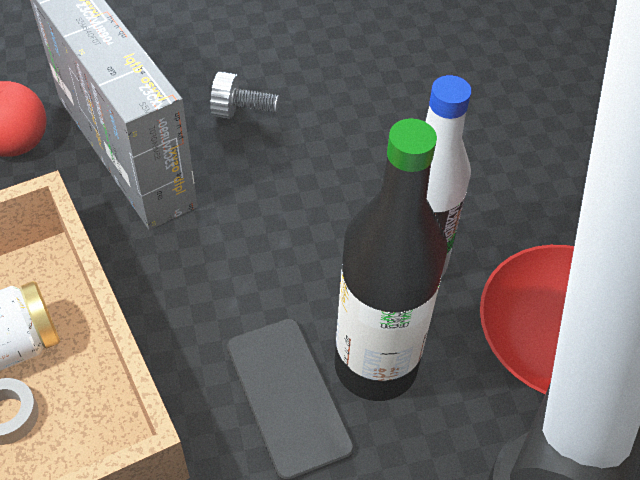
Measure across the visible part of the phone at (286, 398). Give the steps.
True size ~ 6.9 cm
Edge pixels: (252, 413), (325, 383)
Size in pixels = sqrt((325 - 252)**2 + (413 - 383)**2) = 79 px
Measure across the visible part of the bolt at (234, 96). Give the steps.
True size ~ 7.2 cm
Edge pixels: (211, 93), (278, 104)
Size in pixels = sqrt((278 - 211)**2 + (104 - 93)**2) = 68 px
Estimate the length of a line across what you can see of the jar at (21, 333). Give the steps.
True size ~ 6.2 cm
Edge pixels: (4, 289), (31, 357)
Size in pixels = sqrt((31 - 4)**2 + (357 - 289)**2) = 73 px
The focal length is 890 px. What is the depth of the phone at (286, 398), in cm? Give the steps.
Depth = focal length * true size / size in pixels = 890 * 6.9 / 79 = 77.7 cm
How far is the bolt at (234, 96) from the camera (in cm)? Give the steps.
Depth = focal length * true size / size in pixels = 890 * 7.2 / 68 = 94.2 cm
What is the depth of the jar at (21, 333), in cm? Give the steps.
Depth = focal length * true size / size in pixels = 890 * 6.2 / 73 = 75.6 cm
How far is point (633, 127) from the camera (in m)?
0.375
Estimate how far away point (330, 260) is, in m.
0.865
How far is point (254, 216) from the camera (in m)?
0.895
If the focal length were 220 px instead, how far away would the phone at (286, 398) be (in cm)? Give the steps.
Depth = focal length * true size / size in pixels = 220 * 6.9 / 79 = 19.2 cm
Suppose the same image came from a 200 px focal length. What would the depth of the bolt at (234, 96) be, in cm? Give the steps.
Depth = focal length * true size / size in pixels = 200 * 7.2 / 68 = 21.2 cm
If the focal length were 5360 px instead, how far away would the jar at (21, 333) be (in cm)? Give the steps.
Depth = focal length * true size / size in pixels = 5360 * 6.2 / 73 = 455.2 cm
